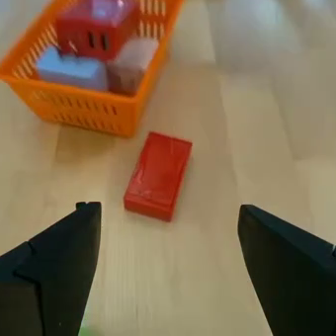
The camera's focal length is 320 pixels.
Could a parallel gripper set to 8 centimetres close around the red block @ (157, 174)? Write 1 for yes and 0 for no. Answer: 1
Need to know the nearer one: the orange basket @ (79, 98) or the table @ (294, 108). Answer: The nearer one is the orange basket.
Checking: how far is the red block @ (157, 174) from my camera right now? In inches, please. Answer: It's roughly 9.0 inches from the lens.
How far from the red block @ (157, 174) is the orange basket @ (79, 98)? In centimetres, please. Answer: About 7.7 centimetres, straight-line.
